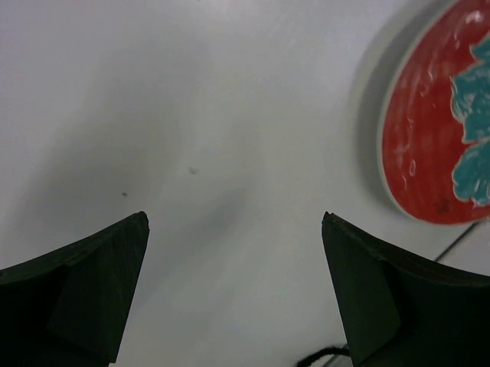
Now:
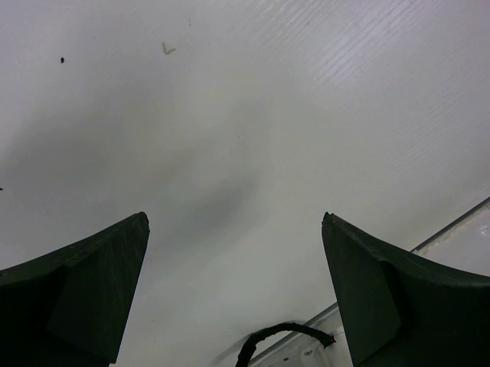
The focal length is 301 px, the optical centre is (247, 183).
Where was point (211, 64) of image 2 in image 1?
[227, 173]
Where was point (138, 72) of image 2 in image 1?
[176, 190]
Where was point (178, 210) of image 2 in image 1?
[220, 275]
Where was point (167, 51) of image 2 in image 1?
[194, 172]
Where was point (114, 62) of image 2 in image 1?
[159, 187]
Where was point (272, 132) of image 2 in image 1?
[282, 206]
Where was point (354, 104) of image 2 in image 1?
[341, 173]
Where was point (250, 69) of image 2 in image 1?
[256, 169]
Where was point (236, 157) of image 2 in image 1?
[257, 229]
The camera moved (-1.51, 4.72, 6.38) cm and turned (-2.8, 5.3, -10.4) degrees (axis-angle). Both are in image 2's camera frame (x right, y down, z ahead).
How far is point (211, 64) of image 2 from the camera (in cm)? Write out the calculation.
Same point in image 1: (227, 173)
Lens distortion: small
With the camera's turn undone = (227, 173) rotated by (2.8, -5.3, 10.4) degrees = (202, 152)
Disparity in y = 152 - 64 = 88 px
Pixels from centre = 152 - 183 = -31 px
Depth = (focal length * move down - pixels from centre * move ahead) / disparity = (301 * 4.72 - (-31) * 6.38) / 88 = (1420.72 - (-197.78)) / 88 = 1618.5 / 88 = 18.4 cm
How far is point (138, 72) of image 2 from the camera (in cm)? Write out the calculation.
Same point in image 1: (176, 190)
Lens distortion: small
With the camera's turn undone = (176, 190) rotated by (2.8, -5.3, 10.4) degrees = (147, 159)
Disparity in y = 159 - 72 = 87 px
Pixels from centre = 159 - 183 = -24 px
Depth = (focal length * move down - pixels from centre * move ahead) / disparity = (301 * 4.72 - (-24) * 6.38) / 87 = (1420.72 - (-153.12)) / 87 = 1573.84 / 87 = 18.1 cm
